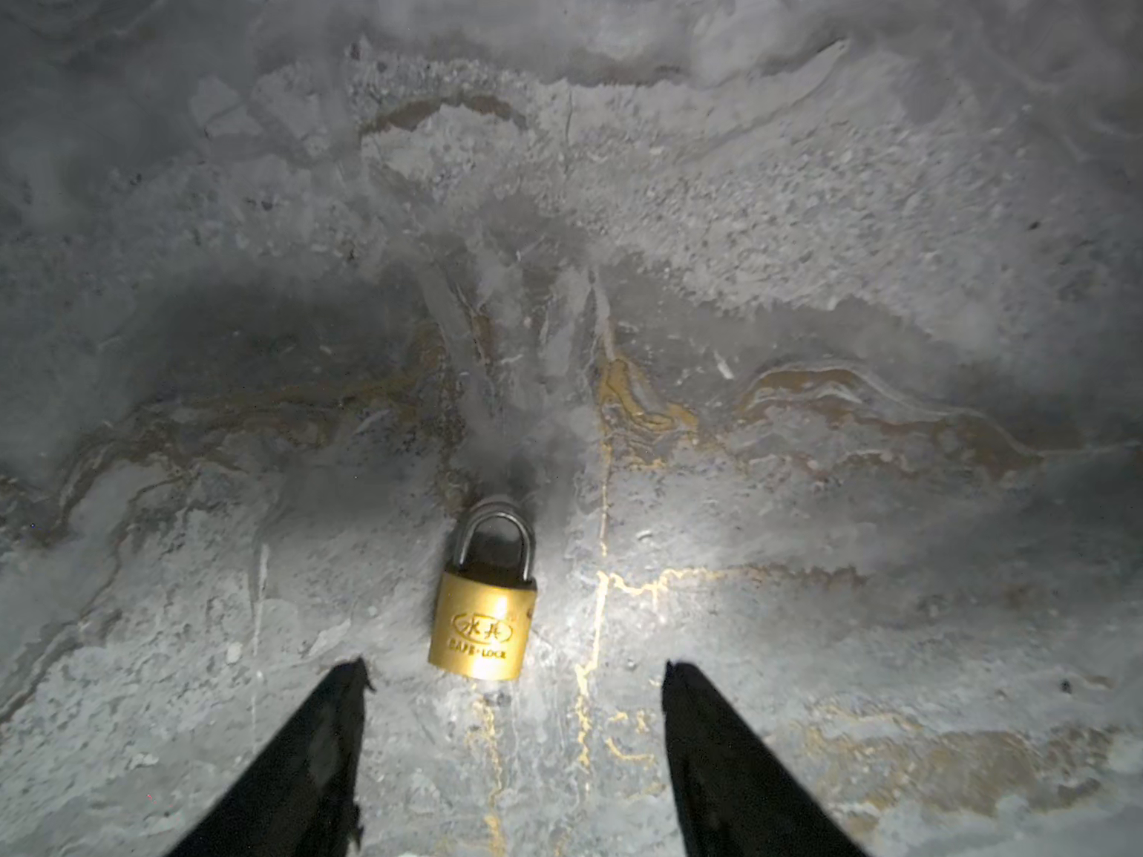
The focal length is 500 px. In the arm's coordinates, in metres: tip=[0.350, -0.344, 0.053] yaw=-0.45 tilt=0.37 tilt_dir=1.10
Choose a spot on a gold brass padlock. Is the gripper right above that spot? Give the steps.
Gold brass padlock: at (483, 616)
Where the gripper would land: (514, 622)
Gap right in the picture ≈ -0.007 m
Gap up in the picture ≈ 0.001 m
Picture right, in the arm's axes = (cos(yaw), sin(yaw)) = (cos(-0.45), sin(-0.45)) = (0.900, -0.435)
Picture up, in the arm's axes = (-sin(yaw), cos(yaw)) = (0.435, 0.900)
Move = gap right * picture right + gap up * picture up = -0.007 * (0.900, -0.435) + 0.001 * (0.435, 0.900) = (-0.006, 0.004) m
Goal = tip + move = (0.350, -0.344) + (-0.006, 0.004) = (0.344, -0.340) m
Distance to move = sqrt((-0.006)^2 + 0.004^2) = 0.007 m
Lined up (within 0.02 m)? 0.007 < 0.02, so yes
